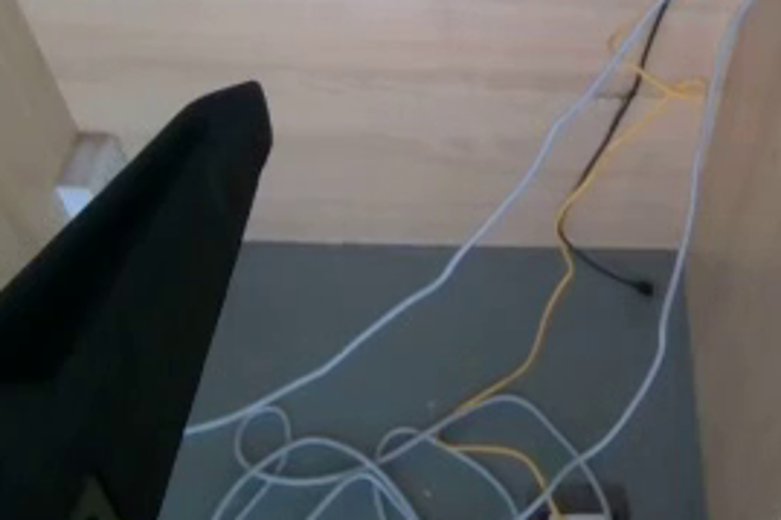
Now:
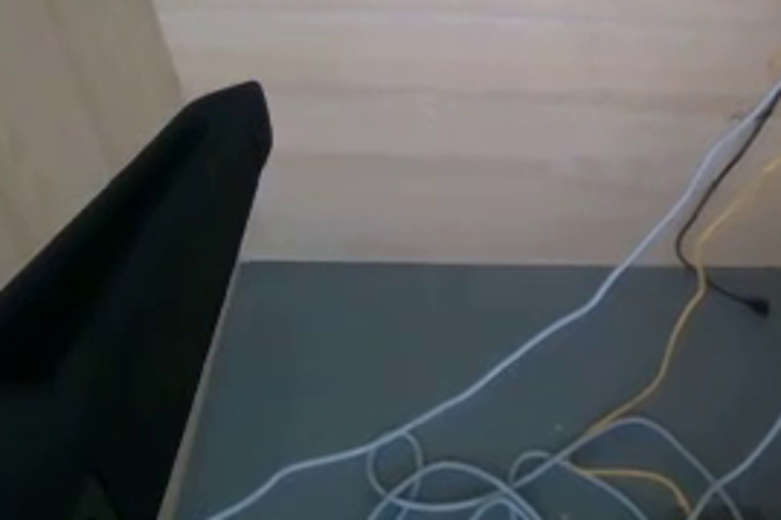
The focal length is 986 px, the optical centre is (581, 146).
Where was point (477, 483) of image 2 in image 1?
[342, 458]
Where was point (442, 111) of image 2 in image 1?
[308, 88]
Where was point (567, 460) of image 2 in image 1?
[435, 436]
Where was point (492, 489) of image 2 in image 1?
[356, 464]
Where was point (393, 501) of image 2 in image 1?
[256, 474]
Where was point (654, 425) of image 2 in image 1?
[526, 403]
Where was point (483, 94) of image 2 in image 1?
[345, 70]
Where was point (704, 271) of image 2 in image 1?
[590, 252]
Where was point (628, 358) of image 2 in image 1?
[506, 337]
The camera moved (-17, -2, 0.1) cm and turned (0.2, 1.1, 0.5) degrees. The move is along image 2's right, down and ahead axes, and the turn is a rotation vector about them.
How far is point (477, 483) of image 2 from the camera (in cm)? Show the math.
Match in image 1: (342, 458)
Lens distortion: small
With the camera's turn undone = (342, 458) rotated by (-0.2, -1.1, -0.5) degrees = (324, 465)
Shift in x = 324 - 477 = -153 px
Pixels from centre = 324 - 581 = -257 px
Depth = (focal length * move right - pixels from centre * move ahead) / shift = (986 * (-17) - (-257) * 0.1) / (-153) = (-16762 - (-25.7)) / (-153) = -16736.3 / (-153) = 109.4 cm
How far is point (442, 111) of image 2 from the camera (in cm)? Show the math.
Match in image 1: (308, 88)
Lens distortion: small
With the camera's turn undone = (308, 88) rotated by (-0.2, -1.1, -0.5) degrees = (287, 94)
Shift in x = 287 - 442 = -155 px
Pixels from centre = 287 - 581 = -294 px
Depth = (focal length * move right - pixels from centre * move ahead) / shift = (986 * (-17) - (-294) * 0.1) / (-155) = (-16762 - (-29.4)) / (-155) = -16732.6 / (-155) = 108.0 cm
